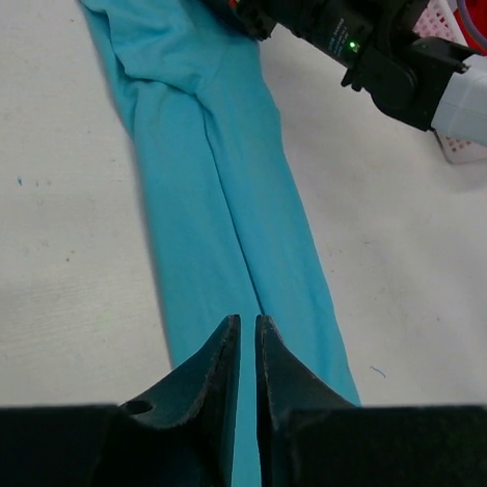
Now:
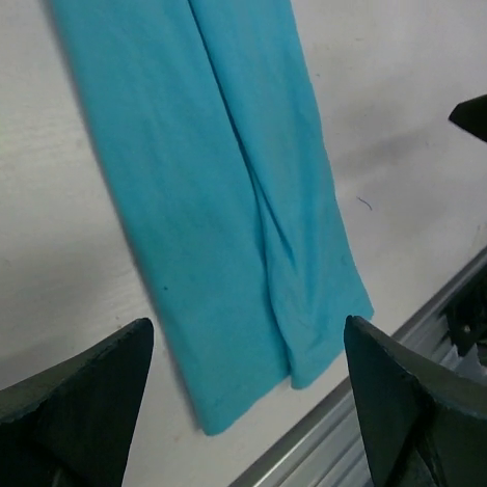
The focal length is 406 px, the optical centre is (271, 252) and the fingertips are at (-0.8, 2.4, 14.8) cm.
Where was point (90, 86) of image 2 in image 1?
[167, 290]
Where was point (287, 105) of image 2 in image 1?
[305, 295]
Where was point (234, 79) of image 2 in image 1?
[264, 280]
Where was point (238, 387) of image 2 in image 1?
out of view
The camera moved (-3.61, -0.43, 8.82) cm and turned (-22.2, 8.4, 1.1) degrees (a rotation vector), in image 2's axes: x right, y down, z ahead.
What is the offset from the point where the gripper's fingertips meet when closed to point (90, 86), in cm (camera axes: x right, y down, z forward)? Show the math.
Same point in image 1: (167, 290)
Lens distortion: too large to triangulate
Estimated depth ≈ 20.1 cm
Right of the camera ≈ -9.1 cm
Down from the camera ≈ -8.3 cm
Offset = (right, down, depth) − fingertips = (-9.1, -8.3, 20.1) − (-0.8, 2.4, 14.8) = (-8.3, -10.7, 5.3) cm
Would closing now pinch that exact spot? no
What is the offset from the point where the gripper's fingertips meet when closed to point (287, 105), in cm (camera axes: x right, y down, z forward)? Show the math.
Same point in image 1: (305, 295)
Lens distortion: small
Without the rotation = (305, 295) rotated by (22.2, -8.4, -1.1) degrees = (244, 134)
Disparity in x = 244 − 287 = -43 px
Pixels from centre = 244 − 271 = -27 px
Depth = (focal length × move right − pixels from centre × move ahead) / disparity = (406 × (-3.61) − (-27) × 8.82) / (-43) = (-1465.66 − (-238.14)) / (-43) = -1227.52 / (-43) = 28.5 cm
Right of the camera = (x − centre x) × depth / focal length = (287 − 271) × 28.5 / 406 = 1.1 cm
Down from the camera = (y − centre y) × depth / focal length = (105 − 252) × 28.5 / 406 = -10.3 cm
Offset = (right, down, depth) − fingertips = (1.1, -10.3, 28.5) − (-0.8, 2.4, 14.8) = (1.9, -12.7, 13.7) cm
Would closing now pinch that exact spot? no
